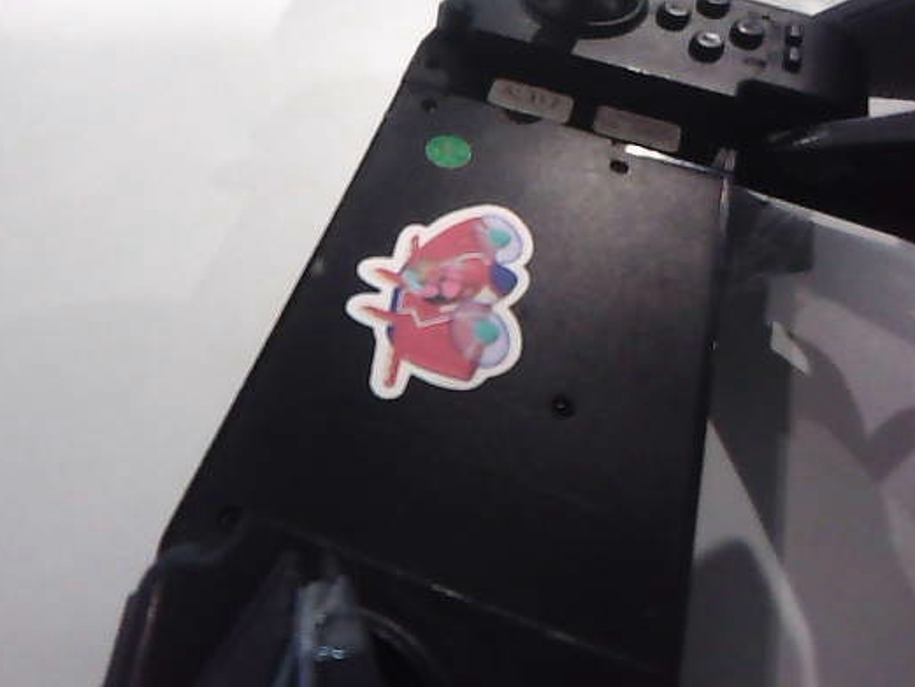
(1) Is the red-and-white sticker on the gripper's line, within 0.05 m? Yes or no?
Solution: yes
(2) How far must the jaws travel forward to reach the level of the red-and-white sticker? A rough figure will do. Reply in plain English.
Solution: 0.07 m in the pointing direction.
